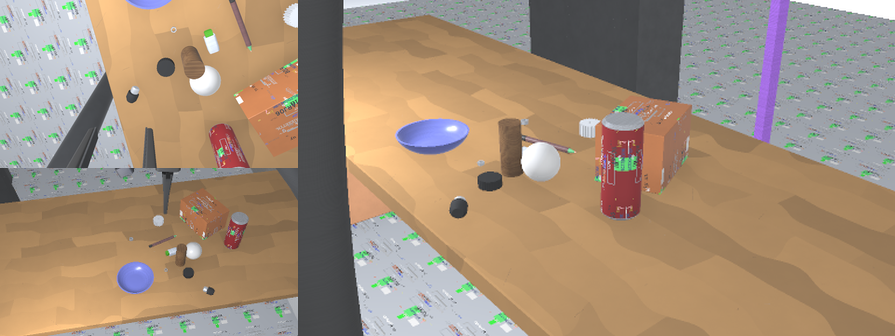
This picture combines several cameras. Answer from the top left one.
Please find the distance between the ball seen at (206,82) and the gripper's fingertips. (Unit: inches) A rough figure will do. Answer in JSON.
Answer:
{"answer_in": 12}
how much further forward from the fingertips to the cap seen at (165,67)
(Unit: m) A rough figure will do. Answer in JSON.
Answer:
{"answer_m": 0.31}
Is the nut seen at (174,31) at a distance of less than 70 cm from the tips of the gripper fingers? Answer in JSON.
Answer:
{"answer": true}
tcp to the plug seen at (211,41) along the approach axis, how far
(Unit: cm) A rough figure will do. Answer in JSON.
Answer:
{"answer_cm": 30}
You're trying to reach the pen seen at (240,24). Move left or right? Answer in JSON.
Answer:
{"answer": "right"}
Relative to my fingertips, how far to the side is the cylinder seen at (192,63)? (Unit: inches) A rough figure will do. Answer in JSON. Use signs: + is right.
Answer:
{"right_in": 3}
